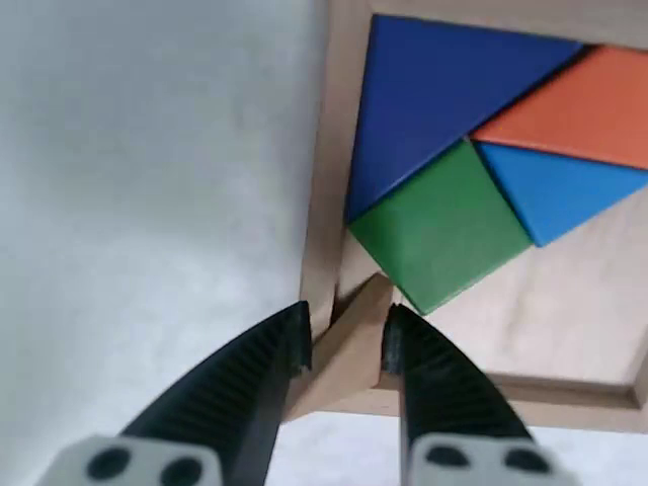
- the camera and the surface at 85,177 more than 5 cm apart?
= yes
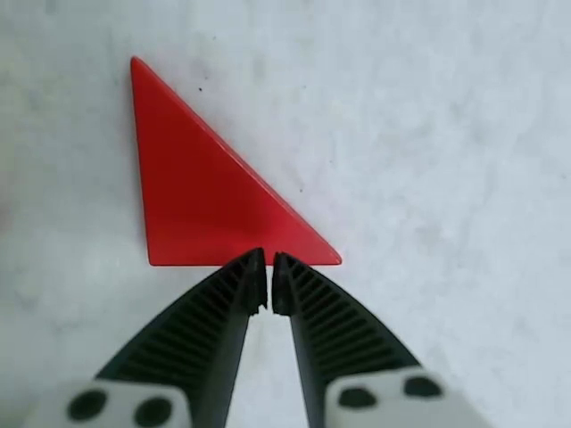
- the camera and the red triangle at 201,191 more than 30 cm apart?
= no
